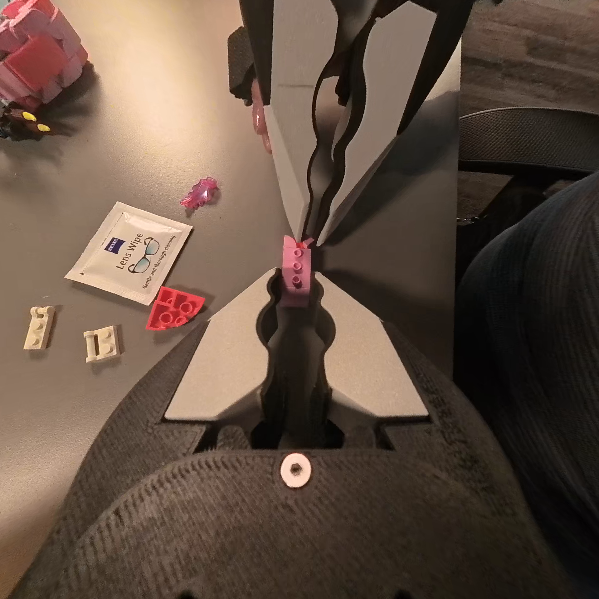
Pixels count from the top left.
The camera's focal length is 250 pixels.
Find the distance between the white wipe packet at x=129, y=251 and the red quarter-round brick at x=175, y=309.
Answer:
47 mm
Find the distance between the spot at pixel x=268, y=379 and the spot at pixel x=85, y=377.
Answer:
117 mm
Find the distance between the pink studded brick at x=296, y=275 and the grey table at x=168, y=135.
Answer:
140 mm
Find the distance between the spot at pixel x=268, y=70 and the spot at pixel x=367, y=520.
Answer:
143 mm
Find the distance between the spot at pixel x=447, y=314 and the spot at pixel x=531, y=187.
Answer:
269 mm
